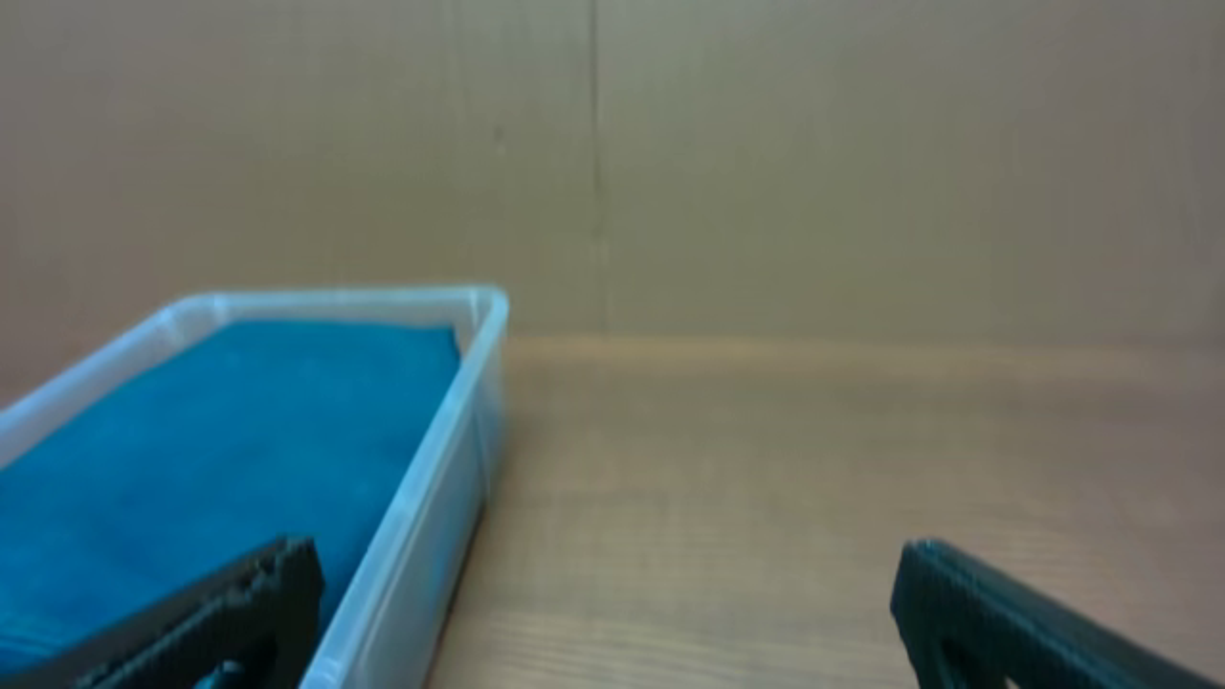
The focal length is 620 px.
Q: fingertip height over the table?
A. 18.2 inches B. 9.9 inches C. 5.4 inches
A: B.
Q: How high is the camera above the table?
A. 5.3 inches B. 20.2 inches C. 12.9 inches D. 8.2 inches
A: C.
